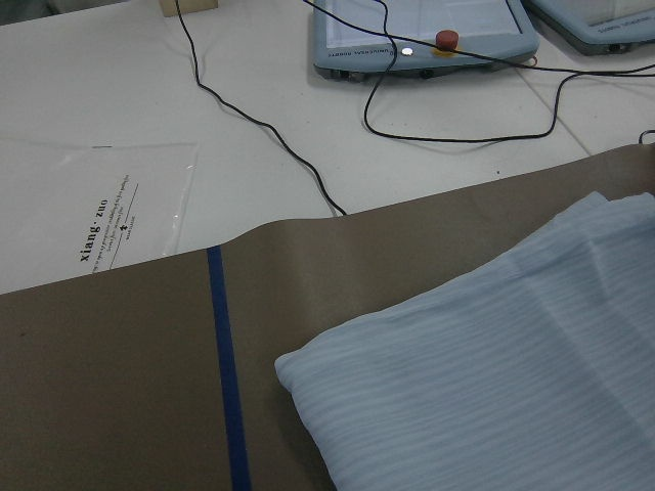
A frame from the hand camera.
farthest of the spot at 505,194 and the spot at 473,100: The spot at 473,100.
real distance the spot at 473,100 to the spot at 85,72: 22.1 inches.
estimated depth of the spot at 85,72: 27.8 inches.
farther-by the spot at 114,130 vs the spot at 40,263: 5.2 inches.
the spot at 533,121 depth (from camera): 22.6 inches.
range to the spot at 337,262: 13.3 inches.
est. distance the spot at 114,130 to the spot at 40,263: 8.5 inches.
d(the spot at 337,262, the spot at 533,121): 14.8 inches.
